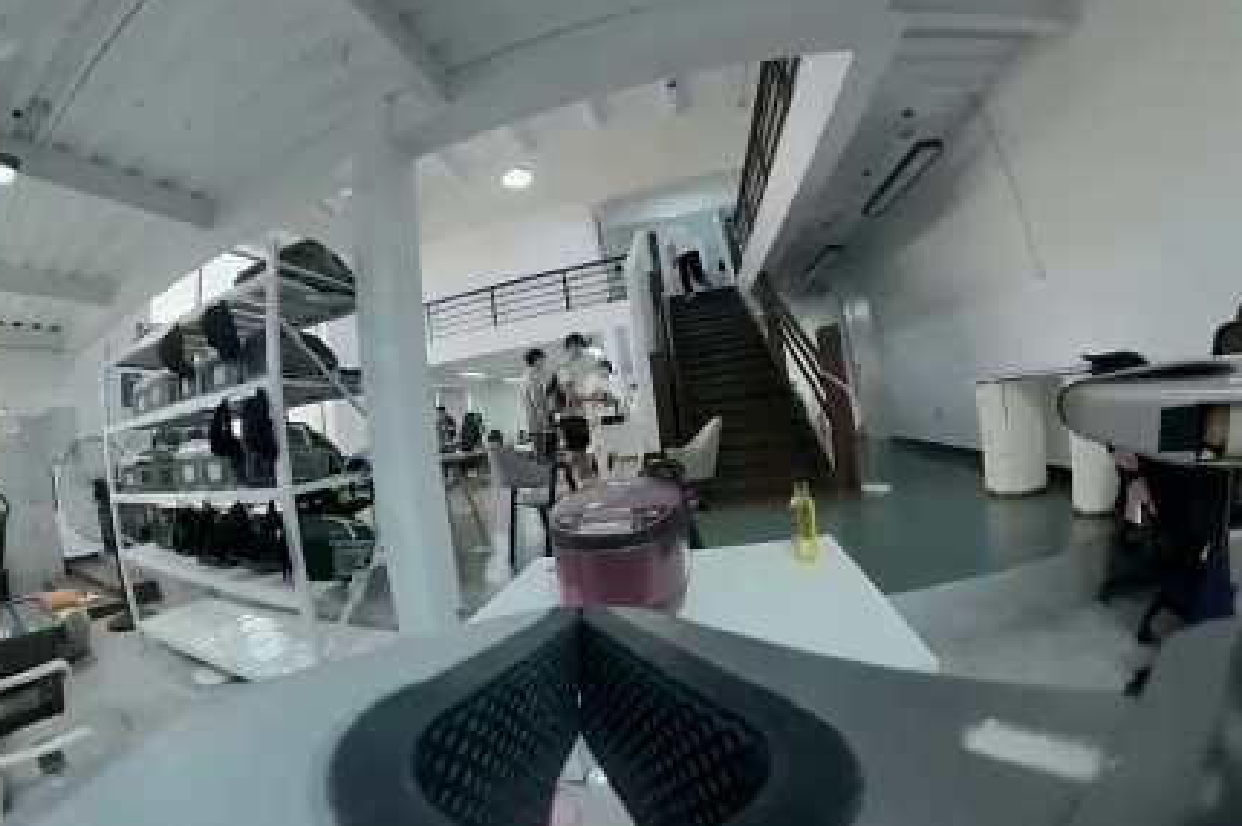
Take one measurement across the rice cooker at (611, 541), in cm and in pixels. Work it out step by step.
Real size ≈ 23.6 cm
Edges: (552, 539), (688, 544)
Size in pixels = sqrt((688 - 552)^2 + (544 - 539)^2) = 136 px
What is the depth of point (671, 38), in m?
1.512
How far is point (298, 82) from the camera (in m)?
1.611
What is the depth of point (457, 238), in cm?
795.0
